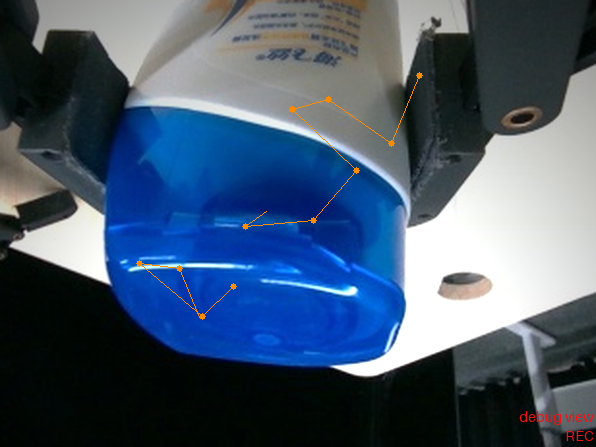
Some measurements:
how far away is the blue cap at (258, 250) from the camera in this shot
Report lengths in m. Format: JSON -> {"result_m": 0.059}
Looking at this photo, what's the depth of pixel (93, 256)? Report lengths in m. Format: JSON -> {"result_m": 0.418}
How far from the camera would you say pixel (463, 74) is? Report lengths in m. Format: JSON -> {"result_m": 0.070}
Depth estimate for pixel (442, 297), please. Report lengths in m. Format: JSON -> {"result_m": 0.385}
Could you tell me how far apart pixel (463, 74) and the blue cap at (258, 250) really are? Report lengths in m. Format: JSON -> {"result_m": 0.045}
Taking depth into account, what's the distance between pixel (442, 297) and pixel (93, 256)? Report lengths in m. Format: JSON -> {"result_m": 0.338}
